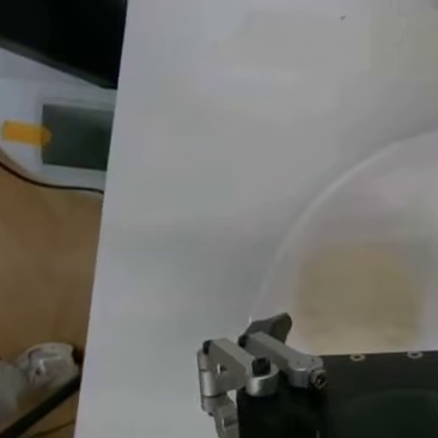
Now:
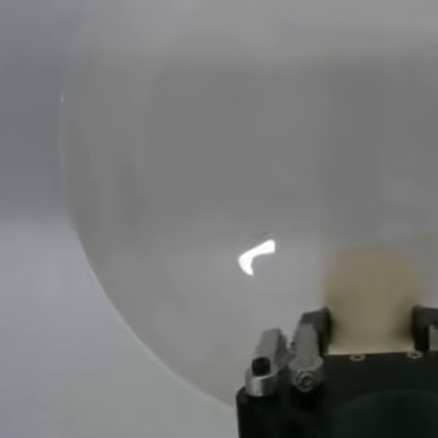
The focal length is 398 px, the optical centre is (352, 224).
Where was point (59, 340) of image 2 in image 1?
out of view
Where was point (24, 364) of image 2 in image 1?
out of view
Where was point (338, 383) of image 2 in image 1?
on the gripper
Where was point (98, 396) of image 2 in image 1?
out of view
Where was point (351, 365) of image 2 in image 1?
on the gripper
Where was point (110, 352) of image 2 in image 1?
out of view
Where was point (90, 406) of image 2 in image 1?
out of view
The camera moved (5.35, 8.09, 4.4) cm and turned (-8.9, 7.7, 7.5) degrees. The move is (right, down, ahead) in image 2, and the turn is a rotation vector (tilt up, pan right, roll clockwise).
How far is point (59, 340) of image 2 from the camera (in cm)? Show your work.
Same point in image 1: out of view, so can't triangulate
Depth by eye ~ 23.8 cm
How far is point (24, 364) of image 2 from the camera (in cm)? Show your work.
Same point in image 1: out of view, so can't triangulate
Depth by eye ~ 23.7 cm
